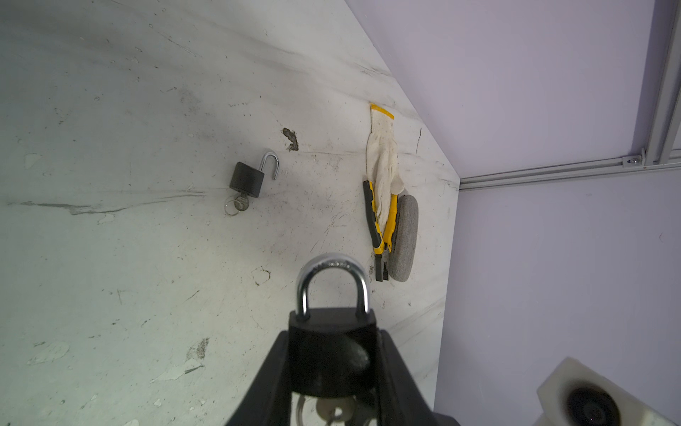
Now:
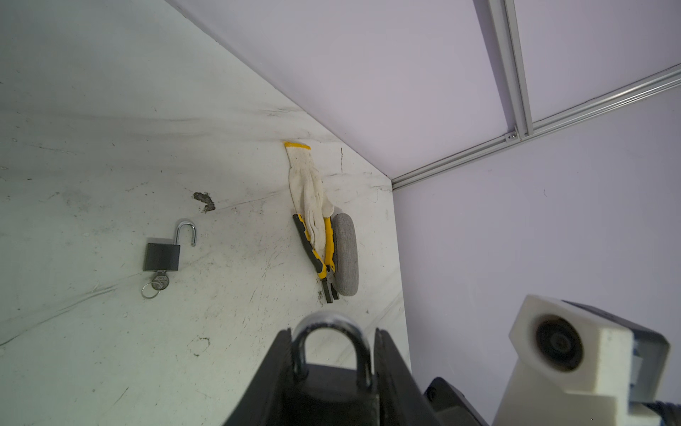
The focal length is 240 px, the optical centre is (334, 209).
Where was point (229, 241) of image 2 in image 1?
[304, 186]
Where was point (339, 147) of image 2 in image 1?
[419, 127]
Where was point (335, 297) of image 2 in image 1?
[385, 277]
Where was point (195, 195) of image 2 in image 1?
[284, 130]
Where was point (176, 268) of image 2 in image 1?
[256, 195]
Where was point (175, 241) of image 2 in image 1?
[260, 168]
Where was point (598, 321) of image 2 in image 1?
moved
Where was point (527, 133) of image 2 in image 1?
[657, 161]
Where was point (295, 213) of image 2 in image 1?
[366, 180]
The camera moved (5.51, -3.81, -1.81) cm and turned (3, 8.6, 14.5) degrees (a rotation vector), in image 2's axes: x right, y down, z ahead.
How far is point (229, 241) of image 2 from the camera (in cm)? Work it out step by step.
In image 1: (304, 186)
Lens distortion: small
Without the rotation = (304, 186) rotated by (-3, -8.6, -14.5) degrees = (264, 211)
Parallax in x = 264 - 229 = 35 px
Pixels from centre = 264 - 334 = -70 px
Depth = (focal length × move right - pixels from centre × move ahead) / parallax = (240 × 5.51 - (-70) × (-1.81)) / 35 = (1322.4 - 126.7) / 35 = 1195.7 / 35 = 34.2 cm
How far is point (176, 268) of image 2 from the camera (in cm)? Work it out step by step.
In image 1: (256, 195)
Lens distortion: small
Without the rotation = (256, 195) rotated by (-3, -8.6, -14.5) degrees = (215, 233)
Parallax in x = 215 - 176 = 39 px
Pixels from centre = 215 - 334 = -119 px
Depth = (focal length × move right - pixels from centre × move ahead) / parallax = (240 × 5.51 - (-119) × (-1.81)) / 39 = (1322.4 - 215.39) / 39 = 1107.01 / 39 = 28.4 cm
